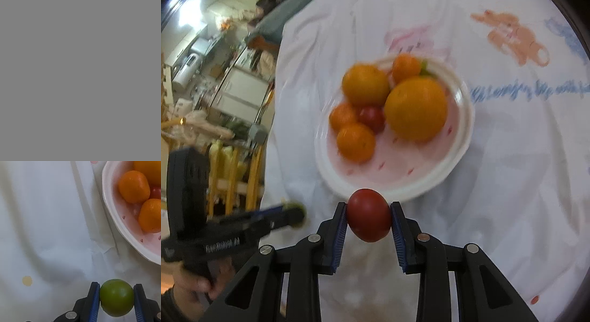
the white cloth near (24, 211) or the spot at (83, 181) nearer to camera
Answer in a sentence. Answer: The white cloth near (24, 211) is nearer the lens.
the spot at (22, 295) or the spot at (124, 200) nearer to camera
Answer in a sentence. Answer: The spot at (22, 295) is nearer the lens.
the spot at (138, 175) or the spot at (116, 280) nearer to camera
Answer in a sentence. Answer: The spot at (116, 280) is nearer the lens.
the spot at (4, 319) or the spot at (128, 197) nearer to camera
Answer in a sentence. Answer: The spot at (4, 319) is nearer the lens.
Next, the distance between the spot at (22, 295) and the white cloth near (24, 211). Answer in a sentence. Answer: My estimate is 8.0 cm.
